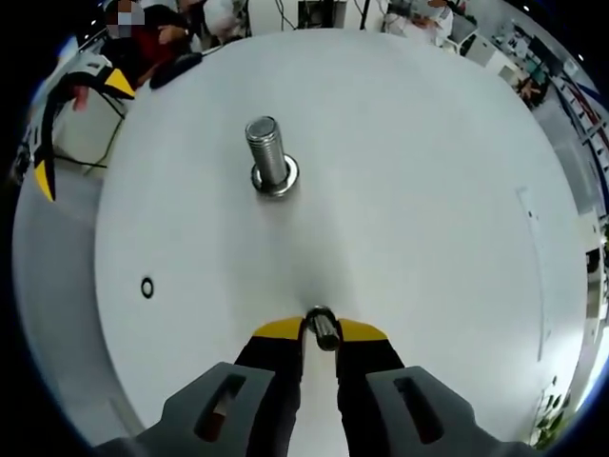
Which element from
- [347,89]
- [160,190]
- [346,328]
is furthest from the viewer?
[347,89]

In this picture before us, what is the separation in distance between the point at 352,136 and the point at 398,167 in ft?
0.17

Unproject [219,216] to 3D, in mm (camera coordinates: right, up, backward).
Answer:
(-74, 13, -151)

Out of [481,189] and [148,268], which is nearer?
[148,268]

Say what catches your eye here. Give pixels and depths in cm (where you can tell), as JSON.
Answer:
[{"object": "washer", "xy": [147, 287], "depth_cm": 13.4}, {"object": "table", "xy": [428, 189], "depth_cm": 16.1}, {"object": "large bolt", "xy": [272, 157], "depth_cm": 10.8}, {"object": "small bolt", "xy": [322, 324]}]

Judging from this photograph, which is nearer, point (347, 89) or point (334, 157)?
point (334, 157)

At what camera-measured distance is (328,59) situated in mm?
215

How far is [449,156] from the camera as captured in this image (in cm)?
17.4

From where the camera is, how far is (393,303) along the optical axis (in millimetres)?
137

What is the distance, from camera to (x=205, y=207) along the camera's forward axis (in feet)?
0.50

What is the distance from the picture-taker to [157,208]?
0.15 metres

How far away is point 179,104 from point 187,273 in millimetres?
231

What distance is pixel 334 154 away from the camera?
16.7 centimetres

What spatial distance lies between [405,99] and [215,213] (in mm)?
254

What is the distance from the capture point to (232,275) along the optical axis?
140mm

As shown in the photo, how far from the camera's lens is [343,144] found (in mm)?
170

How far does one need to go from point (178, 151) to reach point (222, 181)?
77mm

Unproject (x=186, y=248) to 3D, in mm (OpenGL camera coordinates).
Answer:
(-103, -13, -144)
